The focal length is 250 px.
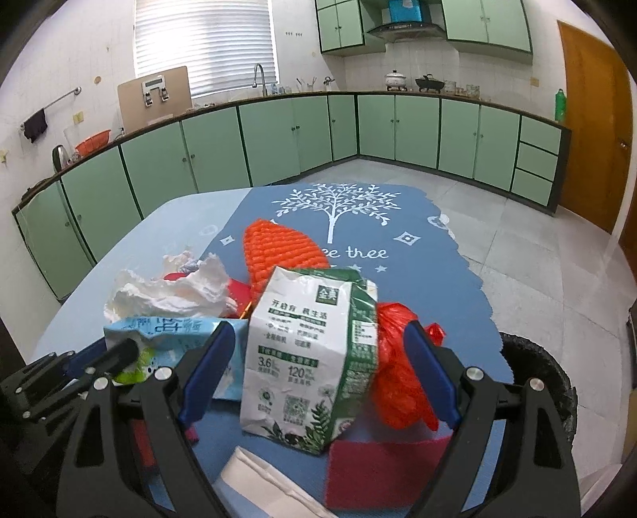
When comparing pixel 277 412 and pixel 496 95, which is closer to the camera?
pixel 277 412

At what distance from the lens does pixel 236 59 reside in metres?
1.58

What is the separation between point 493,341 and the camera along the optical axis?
0.16 m

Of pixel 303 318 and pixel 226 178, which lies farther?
pixel 226 178

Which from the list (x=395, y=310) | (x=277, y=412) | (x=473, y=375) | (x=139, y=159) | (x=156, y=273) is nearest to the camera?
(x=473, y=375)

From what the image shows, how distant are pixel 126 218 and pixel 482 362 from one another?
172.4 cm

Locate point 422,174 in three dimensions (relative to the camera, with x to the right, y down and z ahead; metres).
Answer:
(0.940, -0.797, 2.011)

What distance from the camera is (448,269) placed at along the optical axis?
0.24 m

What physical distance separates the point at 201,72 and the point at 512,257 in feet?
8.61

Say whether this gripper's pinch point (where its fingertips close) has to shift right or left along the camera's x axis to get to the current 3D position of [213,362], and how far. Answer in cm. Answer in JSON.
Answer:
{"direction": "left", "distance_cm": 4.4}

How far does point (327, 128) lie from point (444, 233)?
213.3 centimetres

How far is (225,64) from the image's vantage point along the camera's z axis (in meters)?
1.54

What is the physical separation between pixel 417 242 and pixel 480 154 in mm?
1969

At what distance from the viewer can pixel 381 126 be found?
2118mm

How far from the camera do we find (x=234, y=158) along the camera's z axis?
1.58 m

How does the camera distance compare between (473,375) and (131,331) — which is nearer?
(473,375)

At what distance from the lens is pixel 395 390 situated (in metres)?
0.11

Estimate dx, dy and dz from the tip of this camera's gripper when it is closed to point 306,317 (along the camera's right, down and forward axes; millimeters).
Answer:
(-9, -5, 5)

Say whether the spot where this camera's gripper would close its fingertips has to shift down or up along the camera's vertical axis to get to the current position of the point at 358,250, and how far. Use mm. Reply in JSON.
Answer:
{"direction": "up", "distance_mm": 48}

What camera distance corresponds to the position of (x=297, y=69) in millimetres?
2037

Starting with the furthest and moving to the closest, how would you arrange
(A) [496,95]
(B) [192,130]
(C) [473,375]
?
1. (A) [496,95]
2. (B) [192,130]
3. (C) [473,375]

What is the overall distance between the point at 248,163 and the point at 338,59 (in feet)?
6.75

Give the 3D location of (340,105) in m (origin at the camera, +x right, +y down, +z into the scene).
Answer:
(0.200, -1.523, 2.045)

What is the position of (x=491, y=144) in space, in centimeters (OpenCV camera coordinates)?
(138.3, -94.4, 145.1)

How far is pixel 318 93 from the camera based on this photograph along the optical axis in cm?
181.2

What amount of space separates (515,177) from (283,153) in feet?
6.39

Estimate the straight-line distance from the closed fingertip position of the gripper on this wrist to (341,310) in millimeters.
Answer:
19
